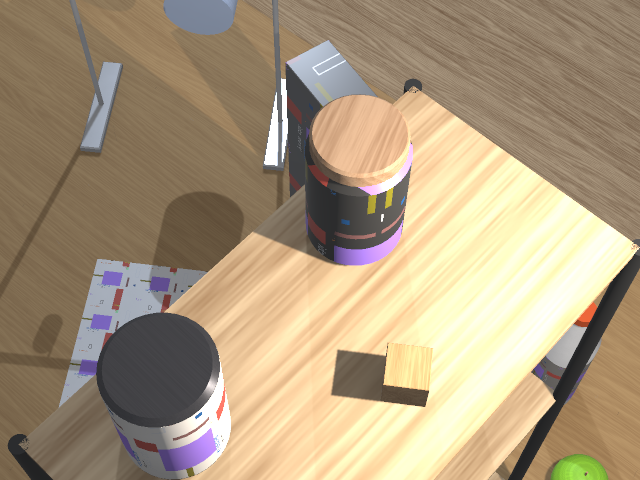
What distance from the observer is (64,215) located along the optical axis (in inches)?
60.47

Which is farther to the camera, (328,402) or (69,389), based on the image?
(69,389)

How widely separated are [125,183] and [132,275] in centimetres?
15.1

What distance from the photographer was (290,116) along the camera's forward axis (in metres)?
1.363

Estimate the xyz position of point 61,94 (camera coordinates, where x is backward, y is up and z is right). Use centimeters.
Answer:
(-164.1, 22.0, -39.0)

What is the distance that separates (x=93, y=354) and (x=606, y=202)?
1380 millimetres

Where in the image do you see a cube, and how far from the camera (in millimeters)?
(407, 374), 731 millimeters

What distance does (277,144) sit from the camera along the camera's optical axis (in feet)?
5.195

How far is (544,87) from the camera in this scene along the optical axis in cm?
257.4

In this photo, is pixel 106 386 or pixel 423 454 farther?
pixel 423 454

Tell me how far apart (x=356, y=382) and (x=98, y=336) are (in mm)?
754

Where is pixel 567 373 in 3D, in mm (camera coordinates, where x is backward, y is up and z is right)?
(-1021, -125, 232)

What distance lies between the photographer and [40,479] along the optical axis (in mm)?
785

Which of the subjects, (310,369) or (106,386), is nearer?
(106,386)

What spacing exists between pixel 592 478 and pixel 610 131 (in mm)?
1380

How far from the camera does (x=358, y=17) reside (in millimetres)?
2677

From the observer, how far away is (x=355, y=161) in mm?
706

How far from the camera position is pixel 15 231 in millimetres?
1523
